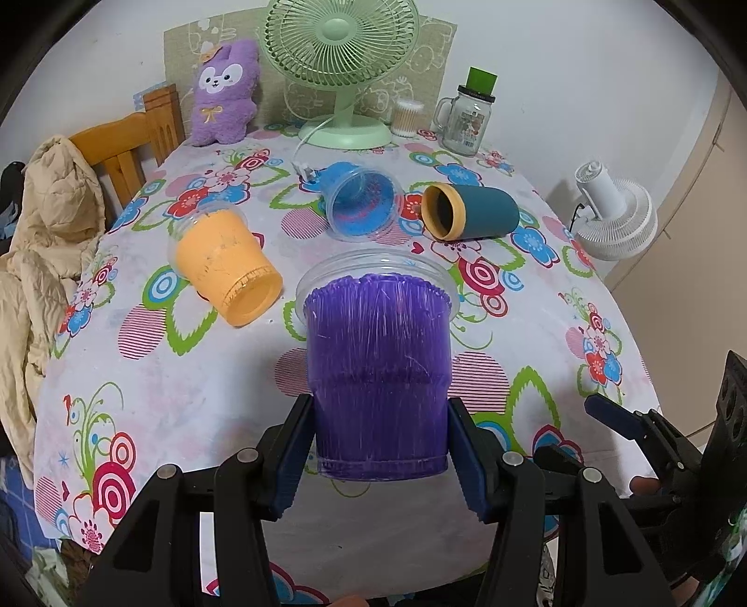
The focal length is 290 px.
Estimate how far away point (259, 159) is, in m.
0.370
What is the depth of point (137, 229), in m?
0.260
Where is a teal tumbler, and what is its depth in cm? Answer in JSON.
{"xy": [469, 212], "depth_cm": 26.4}
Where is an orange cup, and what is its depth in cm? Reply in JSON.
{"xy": [229, 268], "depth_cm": 17.5}
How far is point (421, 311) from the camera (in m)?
0.102
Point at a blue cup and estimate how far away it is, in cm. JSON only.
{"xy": [362, 200], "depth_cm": 30.8}
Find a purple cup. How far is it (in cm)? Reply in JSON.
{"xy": [379, 369], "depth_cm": 9.4}
